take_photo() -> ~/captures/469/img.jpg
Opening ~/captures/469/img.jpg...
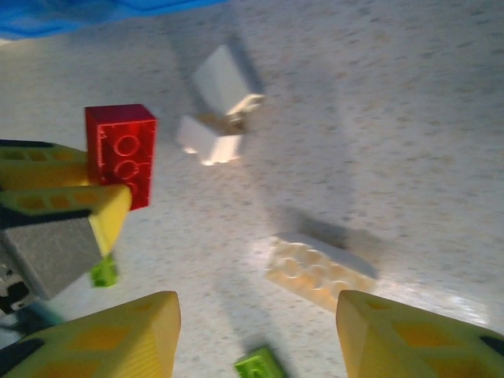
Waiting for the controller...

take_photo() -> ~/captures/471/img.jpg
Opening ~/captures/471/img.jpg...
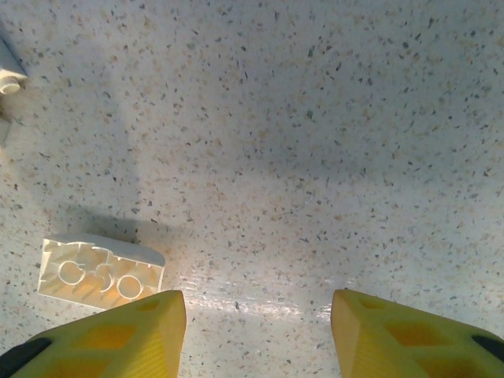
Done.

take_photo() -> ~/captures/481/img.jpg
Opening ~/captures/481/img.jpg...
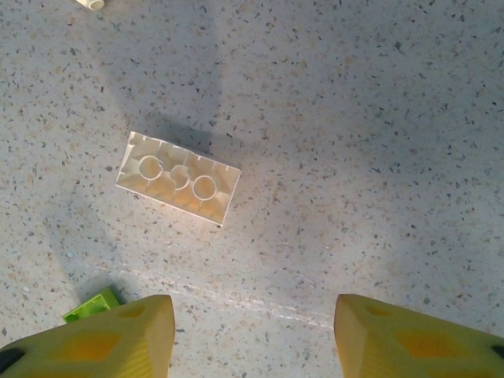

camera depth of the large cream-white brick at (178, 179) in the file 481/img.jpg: 19 centimetres.
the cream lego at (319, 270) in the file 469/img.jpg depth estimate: 18 centimetres.
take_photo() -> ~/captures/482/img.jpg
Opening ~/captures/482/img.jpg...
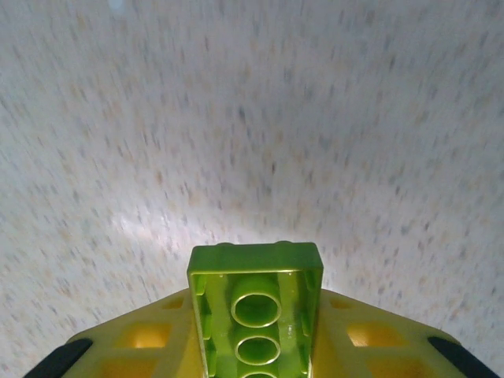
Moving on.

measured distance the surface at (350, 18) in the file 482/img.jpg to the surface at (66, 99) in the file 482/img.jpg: 14 centimetres.
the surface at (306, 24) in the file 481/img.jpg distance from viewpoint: 19 centimetres.
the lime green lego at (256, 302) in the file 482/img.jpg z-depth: 8 centimetres.
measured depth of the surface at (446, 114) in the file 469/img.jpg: 15 centimetres.
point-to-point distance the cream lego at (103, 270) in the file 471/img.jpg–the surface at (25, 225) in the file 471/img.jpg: 6 centimetres.
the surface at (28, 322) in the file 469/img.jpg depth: 45 centimetres.
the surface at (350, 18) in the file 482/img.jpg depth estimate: 13 centimetres.
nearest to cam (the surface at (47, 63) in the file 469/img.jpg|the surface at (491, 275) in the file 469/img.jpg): The surface at (491, 275) in the file 469/img.jpg.
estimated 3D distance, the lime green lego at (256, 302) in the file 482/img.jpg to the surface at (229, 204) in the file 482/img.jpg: 8 centimetres.
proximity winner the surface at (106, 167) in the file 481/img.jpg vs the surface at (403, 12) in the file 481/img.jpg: The surface at (403, 12) in the file 481/img.jpg.
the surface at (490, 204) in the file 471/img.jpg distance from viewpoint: 16 centimetres.
